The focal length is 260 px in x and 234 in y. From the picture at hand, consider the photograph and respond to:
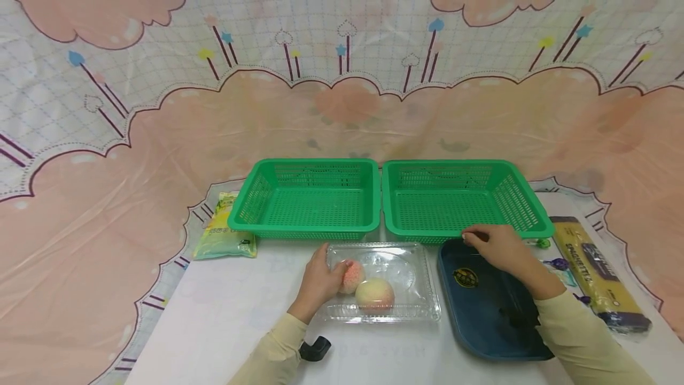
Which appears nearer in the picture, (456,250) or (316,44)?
(316,44)

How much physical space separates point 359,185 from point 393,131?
0.215 m

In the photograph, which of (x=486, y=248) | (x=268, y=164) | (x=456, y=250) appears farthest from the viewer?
(x=268, y=164)

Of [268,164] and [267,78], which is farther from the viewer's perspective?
[268,164]

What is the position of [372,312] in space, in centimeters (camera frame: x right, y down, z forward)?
(4.5, 24.8, 47.9)

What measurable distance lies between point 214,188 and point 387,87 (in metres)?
0.548

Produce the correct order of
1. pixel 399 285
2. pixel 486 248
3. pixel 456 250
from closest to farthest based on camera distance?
1. pixel 486 248
2. pixel 399 285
3. pixel 456 250

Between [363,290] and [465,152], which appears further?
[465,152]

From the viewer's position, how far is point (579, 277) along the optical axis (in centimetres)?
53.5

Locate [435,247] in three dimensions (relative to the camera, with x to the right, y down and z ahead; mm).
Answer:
(186, 130, 553)

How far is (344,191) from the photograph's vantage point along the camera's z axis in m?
0.766

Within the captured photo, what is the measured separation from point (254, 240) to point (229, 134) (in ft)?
0.972

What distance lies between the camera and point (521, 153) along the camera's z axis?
2.116ft

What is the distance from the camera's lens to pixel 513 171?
2.112ft

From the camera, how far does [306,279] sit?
0.468m

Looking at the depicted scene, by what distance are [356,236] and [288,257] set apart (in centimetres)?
17.5

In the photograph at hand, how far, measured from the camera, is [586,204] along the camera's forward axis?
0.657 meters

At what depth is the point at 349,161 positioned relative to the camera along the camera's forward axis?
2.390 feet

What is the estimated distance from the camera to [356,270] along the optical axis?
52.0 centimetres

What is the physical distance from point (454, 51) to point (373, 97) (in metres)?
0.173

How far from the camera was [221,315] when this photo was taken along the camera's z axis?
0.527m

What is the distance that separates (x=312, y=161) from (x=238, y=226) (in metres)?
0.279

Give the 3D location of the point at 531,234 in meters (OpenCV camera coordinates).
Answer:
(0.391, 0.098, 0.547)
